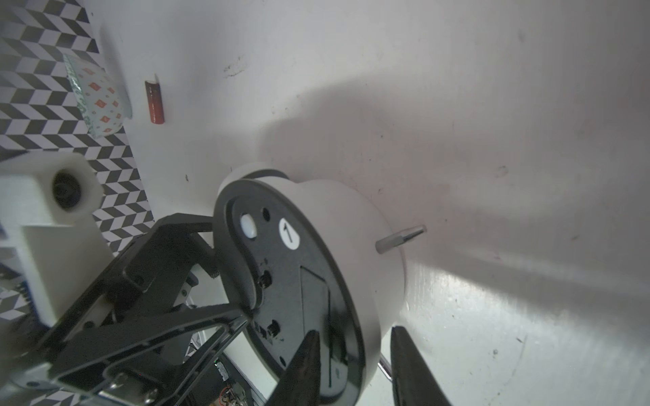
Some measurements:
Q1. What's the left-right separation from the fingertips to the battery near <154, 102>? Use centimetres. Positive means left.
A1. 24.4

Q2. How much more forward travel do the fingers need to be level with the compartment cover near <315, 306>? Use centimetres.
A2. 0.6

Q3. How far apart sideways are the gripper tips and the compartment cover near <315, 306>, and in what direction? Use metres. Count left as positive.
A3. 0.011

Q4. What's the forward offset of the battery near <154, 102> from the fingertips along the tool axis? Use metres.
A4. 0.258

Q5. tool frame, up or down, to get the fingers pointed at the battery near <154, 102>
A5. up

